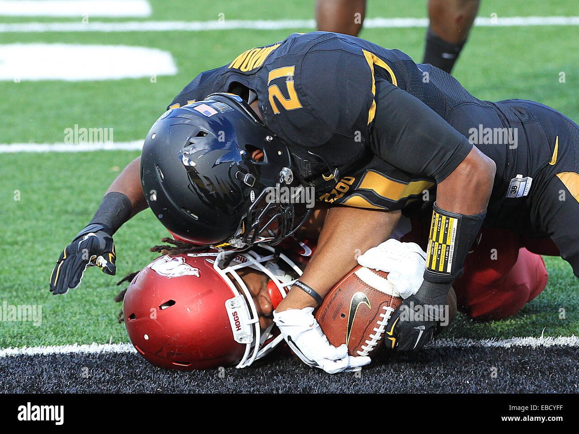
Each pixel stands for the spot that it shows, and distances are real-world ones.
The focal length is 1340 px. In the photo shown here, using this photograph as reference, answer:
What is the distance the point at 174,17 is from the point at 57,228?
1197 centimetres

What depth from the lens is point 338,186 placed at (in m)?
4.70

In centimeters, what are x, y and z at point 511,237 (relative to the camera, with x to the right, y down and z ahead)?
(91, 8, 550)

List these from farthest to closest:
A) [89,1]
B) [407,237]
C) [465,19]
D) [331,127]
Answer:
[89,1] → [465,19] → [407,237] → [331,127]

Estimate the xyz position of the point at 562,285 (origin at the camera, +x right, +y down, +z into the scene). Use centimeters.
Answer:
(133, 33, 652)

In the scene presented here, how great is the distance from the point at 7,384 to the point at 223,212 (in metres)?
1.05

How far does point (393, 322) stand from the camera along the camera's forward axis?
4539mm

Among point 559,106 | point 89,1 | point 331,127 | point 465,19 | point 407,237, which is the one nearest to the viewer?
point 331,127

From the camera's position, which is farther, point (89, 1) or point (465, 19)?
point (89, 1)

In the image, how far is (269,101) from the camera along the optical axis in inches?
170

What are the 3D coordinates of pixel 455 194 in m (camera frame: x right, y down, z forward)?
(0.53, -0.07, 4.31)

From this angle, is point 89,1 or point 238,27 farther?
point 89,1

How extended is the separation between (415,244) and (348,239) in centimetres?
25

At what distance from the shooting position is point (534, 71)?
1388cm

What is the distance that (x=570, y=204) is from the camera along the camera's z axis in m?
4.74

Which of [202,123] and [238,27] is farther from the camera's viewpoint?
[238,27]

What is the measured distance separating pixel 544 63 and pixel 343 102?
35.2ft

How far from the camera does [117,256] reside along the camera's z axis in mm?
7133

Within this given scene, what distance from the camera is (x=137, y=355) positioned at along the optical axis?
16.8 ft

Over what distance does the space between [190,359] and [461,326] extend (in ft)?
4.98

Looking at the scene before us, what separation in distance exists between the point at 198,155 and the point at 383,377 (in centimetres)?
107

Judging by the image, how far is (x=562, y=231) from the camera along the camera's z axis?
15.6 ft

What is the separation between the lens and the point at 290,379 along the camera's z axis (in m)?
4.66
